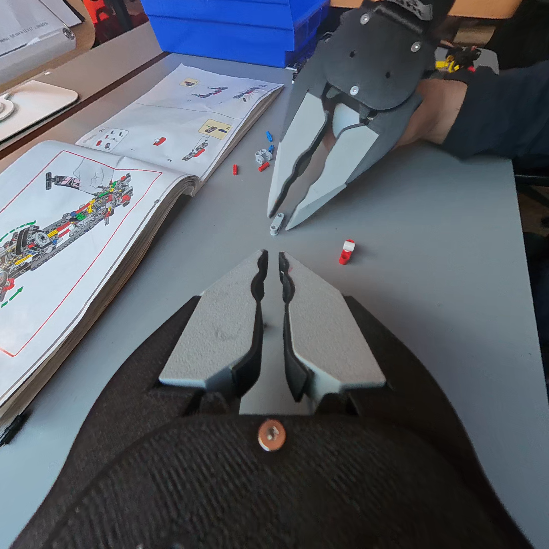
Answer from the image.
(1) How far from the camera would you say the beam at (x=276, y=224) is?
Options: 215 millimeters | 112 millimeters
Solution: 215 millimeters
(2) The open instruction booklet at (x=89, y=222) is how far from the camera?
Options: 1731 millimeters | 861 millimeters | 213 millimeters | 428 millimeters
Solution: 213 millimeters
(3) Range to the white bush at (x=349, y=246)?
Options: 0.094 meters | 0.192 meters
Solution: 0.192 meters
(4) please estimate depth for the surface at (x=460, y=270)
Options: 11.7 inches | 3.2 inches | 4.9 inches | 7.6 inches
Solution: 7.6 inches
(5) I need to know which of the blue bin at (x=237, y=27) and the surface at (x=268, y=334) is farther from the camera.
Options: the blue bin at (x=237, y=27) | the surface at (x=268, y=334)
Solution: the blue bin at (x=237, y=27)
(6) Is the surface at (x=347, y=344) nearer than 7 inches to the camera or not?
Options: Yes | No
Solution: Yes
